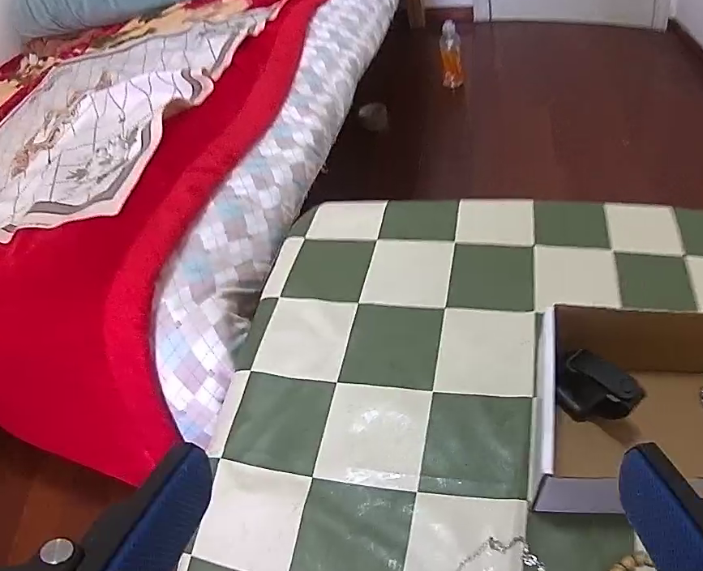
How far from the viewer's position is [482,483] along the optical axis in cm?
31.2

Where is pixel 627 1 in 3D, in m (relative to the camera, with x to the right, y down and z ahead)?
(1.236, -1.357, 1.780)

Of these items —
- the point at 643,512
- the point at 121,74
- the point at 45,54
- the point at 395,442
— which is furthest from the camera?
the point at 45,54

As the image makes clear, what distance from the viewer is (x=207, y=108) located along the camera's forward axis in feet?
2.268

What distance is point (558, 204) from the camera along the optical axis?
1.566 ft

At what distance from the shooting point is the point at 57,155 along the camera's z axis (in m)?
0.739

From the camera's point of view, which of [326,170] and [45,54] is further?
[45,54]

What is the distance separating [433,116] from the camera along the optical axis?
1494mm

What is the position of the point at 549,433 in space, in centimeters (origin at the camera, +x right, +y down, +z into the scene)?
(10.9, 8.3, 25.3)

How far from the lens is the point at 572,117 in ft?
4.533

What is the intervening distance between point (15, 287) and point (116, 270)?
0.543 feet

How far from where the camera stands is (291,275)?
0.481m

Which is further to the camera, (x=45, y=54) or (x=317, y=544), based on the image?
(x=45, y=54)

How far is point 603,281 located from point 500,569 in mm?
264

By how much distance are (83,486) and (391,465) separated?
826 mm

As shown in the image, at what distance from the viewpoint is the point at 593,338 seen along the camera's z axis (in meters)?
0.326

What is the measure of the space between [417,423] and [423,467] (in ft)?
0.116
